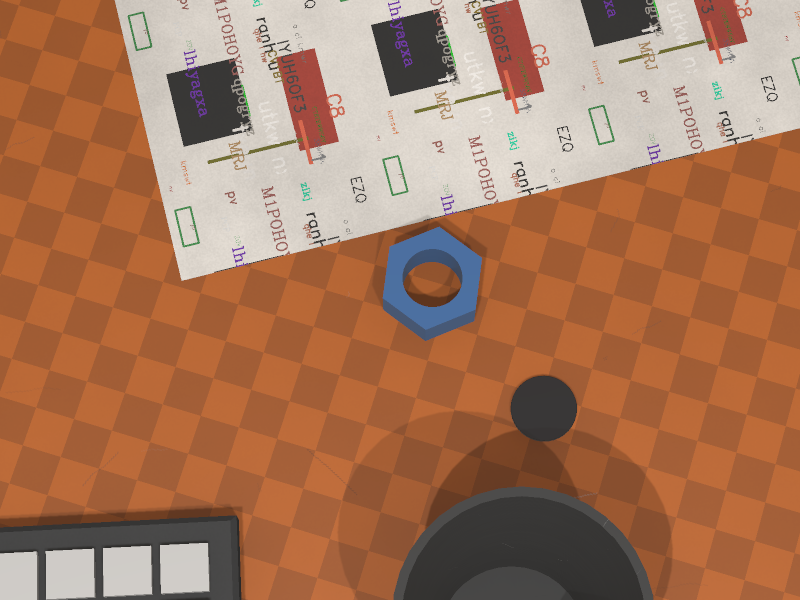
breadth of the nut at (x=422, y=253) ... 0.032 m.
the coin at (x=543, y=408) width (real) ... 0.022 m.
the coin at (x=543, y=408) depth from viewpoint ... 0.748 m.
